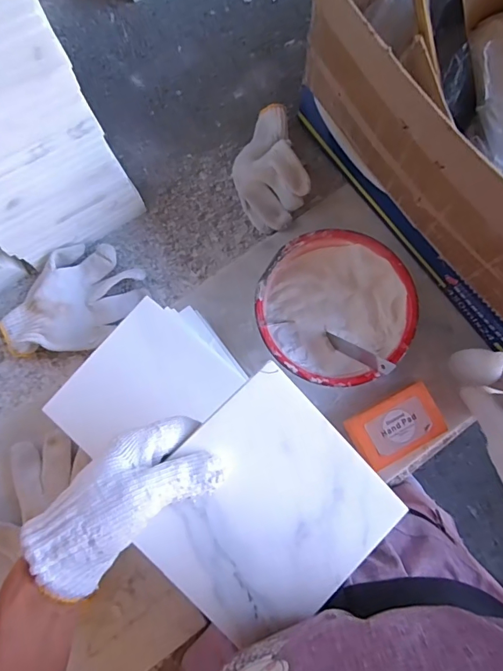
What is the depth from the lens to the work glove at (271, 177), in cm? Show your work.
Edges: (256, 120), (292, 220)
Actual size across the view ≈ 12.7 cm
Apparent size = √((292 − 256)² + (220 − 120)²) = 106 px
Focal length ≈ 430 px
Distance from the camera = focal length × actual size / apparent size = 430 × 12.7 / 106 = 51.5 cm
